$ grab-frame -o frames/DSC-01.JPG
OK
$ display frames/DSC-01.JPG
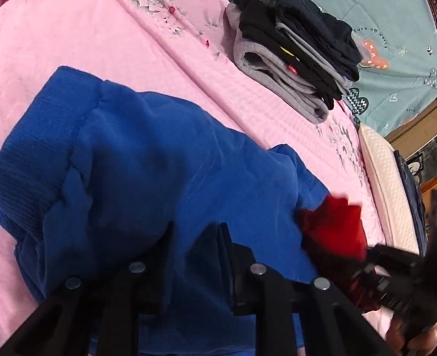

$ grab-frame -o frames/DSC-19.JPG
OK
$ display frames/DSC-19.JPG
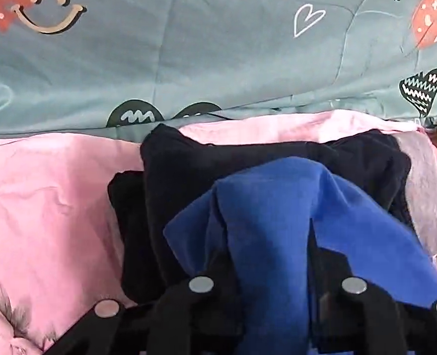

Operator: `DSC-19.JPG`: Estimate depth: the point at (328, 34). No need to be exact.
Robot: 356 mm
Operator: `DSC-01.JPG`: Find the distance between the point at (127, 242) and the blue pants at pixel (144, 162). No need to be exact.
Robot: 35 mm
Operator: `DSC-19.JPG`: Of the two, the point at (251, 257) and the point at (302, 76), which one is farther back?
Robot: the point at (302, 76)
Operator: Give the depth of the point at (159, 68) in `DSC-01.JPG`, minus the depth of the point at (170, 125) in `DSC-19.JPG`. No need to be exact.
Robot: -187 mm
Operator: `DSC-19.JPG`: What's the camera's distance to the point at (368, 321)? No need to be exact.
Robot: 64 mm
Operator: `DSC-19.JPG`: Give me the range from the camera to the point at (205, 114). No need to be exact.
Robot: 404 mm
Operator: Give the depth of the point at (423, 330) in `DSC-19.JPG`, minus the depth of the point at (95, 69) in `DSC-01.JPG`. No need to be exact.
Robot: -85 mm
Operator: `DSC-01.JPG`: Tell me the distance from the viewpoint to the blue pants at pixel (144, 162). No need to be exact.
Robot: 84 mm
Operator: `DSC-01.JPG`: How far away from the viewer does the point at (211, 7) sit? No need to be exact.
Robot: 340 mm
